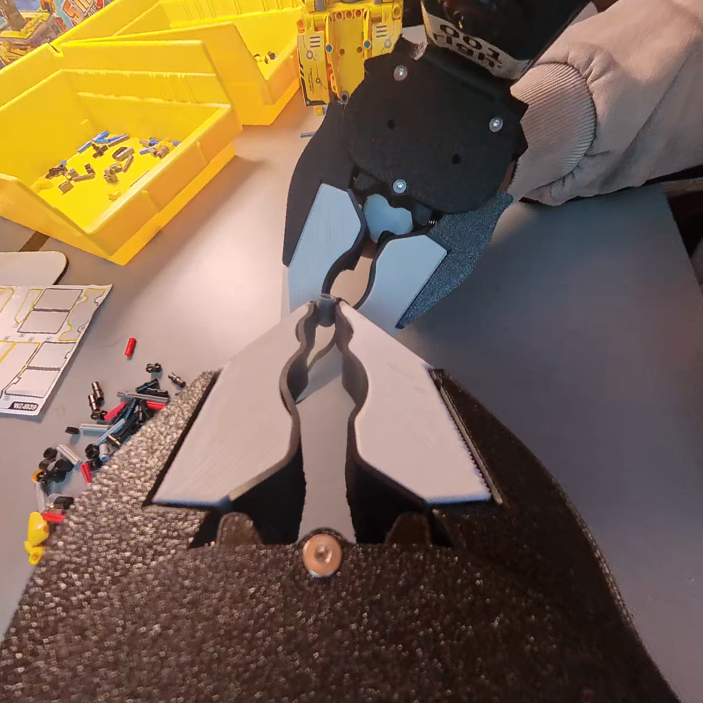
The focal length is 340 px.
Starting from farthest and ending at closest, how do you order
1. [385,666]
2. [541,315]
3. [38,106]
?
1. [38,106]
2. [541,315]
3. [385,666]

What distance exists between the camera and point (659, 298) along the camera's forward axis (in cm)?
22.0

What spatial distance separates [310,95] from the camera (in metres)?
0.306

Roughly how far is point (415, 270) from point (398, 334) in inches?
3.40

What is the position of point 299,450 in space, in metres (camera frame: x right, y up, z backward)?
(-0.012, -0.022, -0.076)

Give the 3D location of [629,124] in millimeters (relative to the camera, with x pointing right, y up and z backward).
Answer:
(164, 135, -206)

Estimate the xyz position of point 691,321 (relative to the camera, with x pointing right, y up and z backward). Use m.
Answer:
(0.198, 0.018, -0.210)

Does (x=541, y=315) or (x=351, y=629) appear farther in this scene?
(x=541, y=315)

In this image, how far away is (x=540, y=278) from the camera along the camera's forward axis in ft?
0.787

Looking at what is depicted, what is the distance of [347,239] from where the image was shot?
152mm

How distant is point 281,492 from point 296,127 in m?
0.440

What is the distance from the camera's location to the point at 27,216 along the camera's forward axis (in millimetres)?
313

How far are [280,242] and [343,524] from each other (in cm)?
23.0

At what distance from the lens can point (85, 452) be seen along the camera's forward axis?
0.217m

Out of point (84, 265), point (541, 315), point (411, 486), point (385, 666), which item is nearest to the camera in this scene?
point (385, 666)

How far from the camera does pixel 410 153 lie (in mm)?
140

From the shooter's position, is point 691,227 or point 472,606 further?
point 691,227

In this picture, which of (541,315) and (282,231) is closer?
(541,315)

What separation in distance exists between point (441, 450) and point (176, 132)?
49.2cm

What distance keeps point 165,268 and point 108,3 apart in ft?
1.516

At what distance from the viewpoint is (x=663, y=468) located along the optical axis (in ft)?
0.577

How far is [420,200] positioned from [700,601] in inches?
7.97

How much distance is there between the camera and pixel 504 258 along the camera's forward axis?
0.253 m
